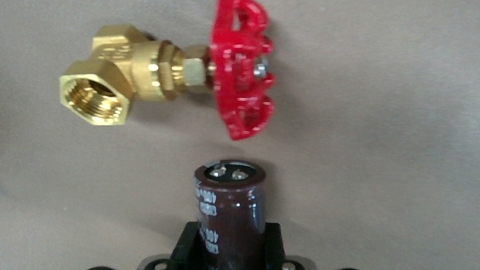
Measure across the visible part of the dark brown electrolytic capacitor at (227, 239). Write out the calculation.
True size ≈ 2.6 cm
Edges: (202, 239), (263, 239)
Apparent size = 263 − 202 = 61 px
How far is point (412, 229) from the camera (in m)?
0.16
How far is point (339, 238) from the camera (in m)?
0.17
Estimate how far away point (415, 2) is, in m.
0.13
